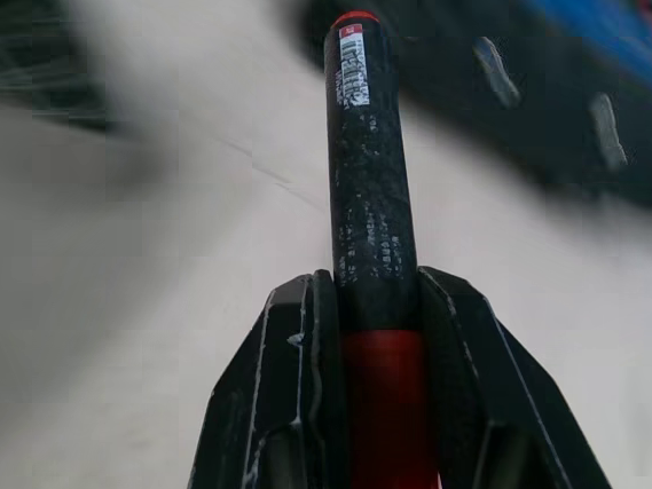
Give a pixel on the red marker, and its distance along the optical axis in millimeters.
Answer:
(368,181), 97 millimeters

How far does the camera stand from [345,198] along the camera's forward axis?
0.319 feet

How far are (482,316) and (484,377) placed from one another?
1.2 centimetres

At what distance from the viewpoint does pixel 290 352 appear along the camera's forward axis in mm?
65

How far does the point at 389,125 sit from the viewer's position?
0.104m

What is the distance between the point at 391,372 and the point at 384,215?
32 millimetres

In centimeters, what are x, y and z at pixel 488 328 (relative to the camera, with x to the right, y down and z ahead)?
(2.5, 1.3, 6.9)

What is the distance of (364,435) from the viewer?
0.248 ft

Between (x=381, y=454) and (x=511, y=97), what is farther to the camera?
(x=511, y=97)

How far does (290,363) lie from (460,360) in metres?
0.024

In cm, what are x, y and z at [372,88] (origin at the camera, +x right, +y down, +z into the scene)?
(1.1, -3.7, 10.7)

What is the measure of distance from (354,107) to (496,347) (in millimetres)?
64

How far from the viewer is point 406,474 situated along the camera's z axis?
0.242ft

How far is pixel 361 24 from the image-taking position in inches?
4.54

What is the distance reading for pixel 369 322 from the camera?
0.083m

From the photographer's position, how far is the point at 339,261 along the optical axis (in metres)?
0.093

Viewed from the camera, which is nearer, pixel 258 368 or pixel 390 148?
pixel 258 368

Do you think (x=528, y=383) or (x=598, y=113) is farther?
(x=598, y=113)
